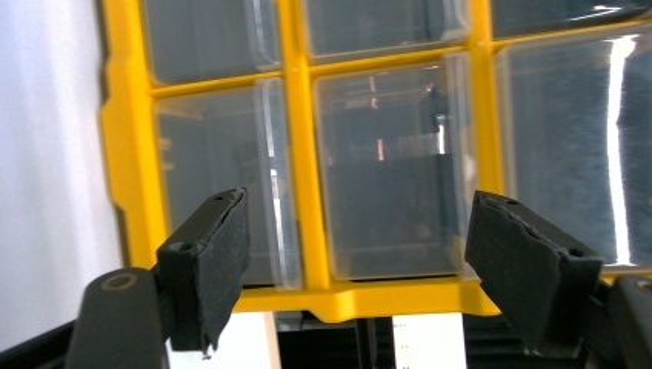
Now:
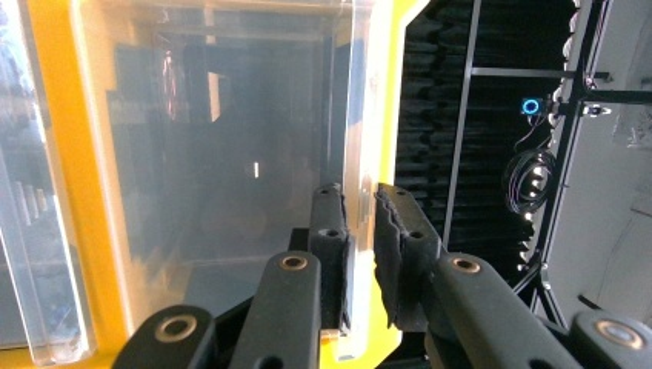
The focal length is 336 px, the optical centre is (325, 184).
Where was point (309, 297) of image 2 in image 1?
on the gripper
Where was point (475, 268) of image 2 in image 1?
on the gripper
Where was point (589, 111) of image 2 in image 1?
out of view
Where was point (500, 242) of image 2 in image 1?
out of view
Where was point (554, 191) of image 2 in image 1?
out of view
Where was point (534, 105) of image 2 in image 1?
out of view
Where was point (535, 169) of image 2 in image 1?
out of view
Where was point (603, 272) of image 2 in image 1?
out of view
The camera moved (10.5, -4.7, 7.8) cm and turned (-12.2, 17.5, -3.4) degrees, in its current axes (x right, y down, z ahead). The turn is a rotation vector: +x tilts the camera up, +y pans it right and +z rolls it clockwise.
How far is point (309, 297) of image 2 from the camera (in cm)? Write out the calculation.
Match in image 1: it moves with the camera, so can't triangulate
Estimated depth ≈ 5.9 cm
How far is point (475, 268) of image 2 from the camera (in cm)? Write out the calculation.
Match in image 1: it moves with the camera, so can't triangulate
Estimated depth ≈ 6.7 cm
